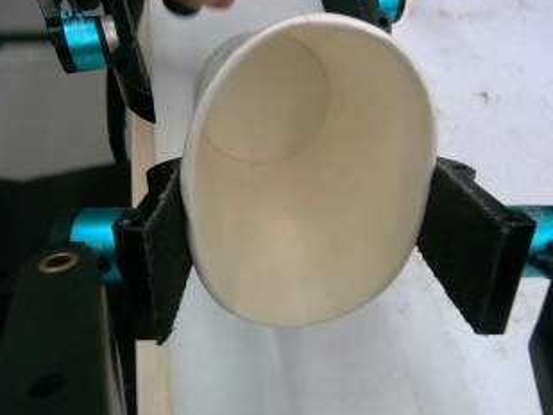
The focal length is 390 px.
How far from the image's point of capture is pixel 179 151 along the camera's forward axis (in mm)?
259

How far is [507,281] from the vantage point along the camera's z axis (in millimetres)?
81

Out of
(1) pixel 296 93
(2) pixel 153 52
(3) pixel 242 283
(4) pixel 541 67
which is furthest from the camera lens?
(4) pixel 541 67

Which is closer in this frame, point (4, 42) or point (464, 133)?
point (464, 133)

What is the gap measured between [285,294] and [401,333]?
0.111 m

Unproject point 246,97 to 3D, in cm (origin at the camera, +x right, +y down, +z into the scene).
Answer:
(-1.1, -4.0, 14.2)

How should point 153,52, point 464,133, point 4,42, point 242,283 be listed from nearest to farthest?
point 242,283 < point 464,133 < point 153,52 < point 4,42

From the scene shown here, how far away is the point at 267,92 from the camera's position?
0.142m

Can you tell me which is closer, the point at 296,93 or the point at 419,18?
the point at 296,93

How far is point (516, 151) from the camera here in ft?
0.911

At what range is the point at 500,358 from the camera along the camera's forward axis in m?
0.195

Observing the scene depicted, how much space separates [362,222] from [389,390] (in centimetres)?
10.2

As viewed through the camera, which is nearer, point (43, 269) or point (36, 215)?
point (43, 269)

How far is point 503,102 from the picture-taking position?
1.008ft

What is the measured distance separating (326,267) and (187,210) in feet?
0.172

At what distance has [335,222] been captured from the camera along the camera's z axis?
5.31 inches

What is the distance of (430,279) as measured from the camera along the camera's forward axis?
21.7 centimetres

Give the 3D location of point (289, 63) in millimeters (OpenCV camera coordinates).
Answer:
(4, -50, 134)

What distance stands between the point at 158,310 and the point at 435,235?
7.2 cm

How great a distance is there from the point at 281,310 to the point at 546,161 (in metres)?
0.259

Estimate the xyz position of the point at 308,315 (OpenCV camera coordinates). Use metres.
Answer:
(0.009, 0.031, 0.110)

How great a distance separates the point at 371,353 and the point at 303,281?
0.095 metres

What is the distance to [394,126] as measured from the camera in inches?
4.32
